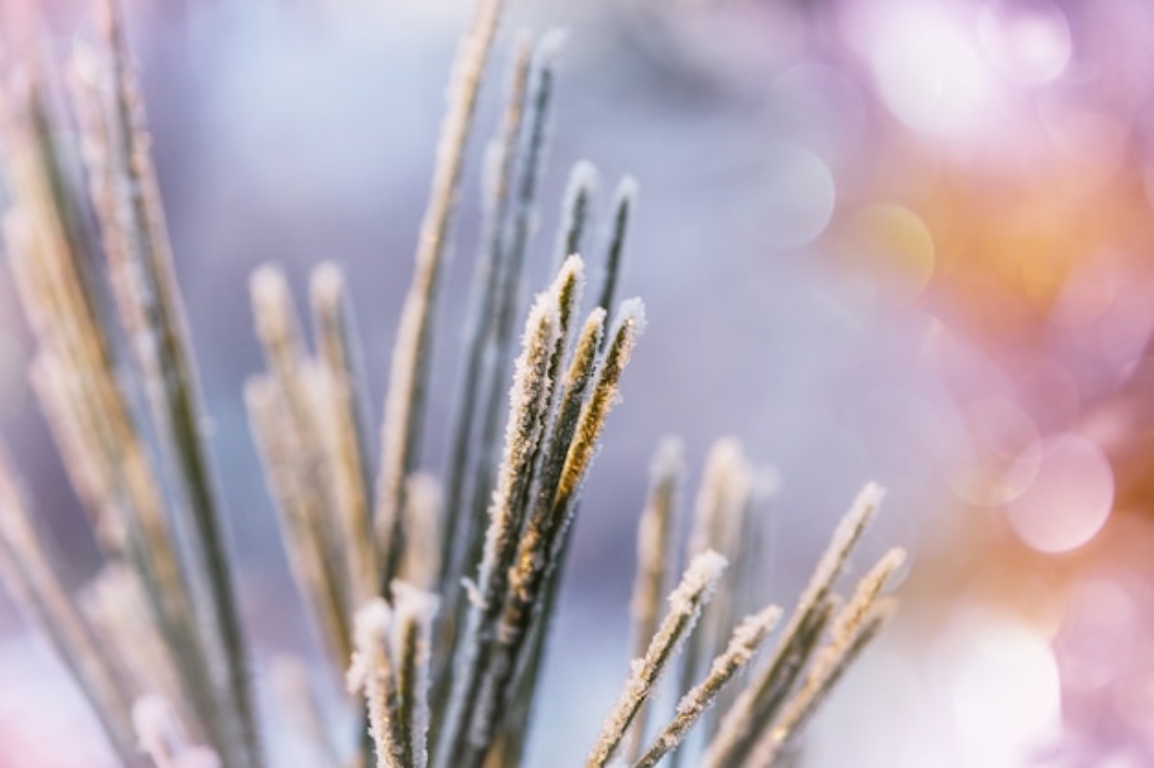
- farther from camera (pixel x=555, y=326 vs pixel x=461, y=437): Pixel x=461, y=437
- camera depth of the frost-covered pine needle at x=480, y=315: 11.6 centimetres
- camera depth of pixel x=105, y=407: 12.3 centimetres
- pixel x=380, y=511 z distance from camera: 11.8 centimetres
- the frost-covered pine needle at x=480, y=315 to pixel x=555, y=326 straight line: 2.0 centimetres
- pixel x=380, y=511 to pixel x=105, y=407 straight line: 2.1 centimetres
